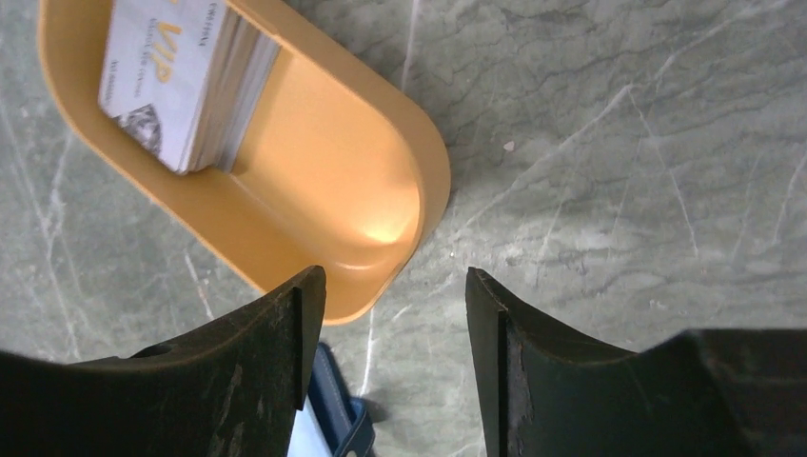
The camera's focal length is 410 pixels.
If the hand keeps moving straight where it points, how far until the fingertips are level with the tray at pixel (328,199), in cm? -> 5.9
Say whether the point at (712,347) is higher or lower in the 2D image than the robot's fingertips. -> lower
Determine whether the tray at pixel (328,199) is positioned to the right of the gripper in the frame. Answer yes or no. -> no
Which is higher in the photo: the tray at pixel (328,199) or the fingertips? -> the tray at pixel (328,199)
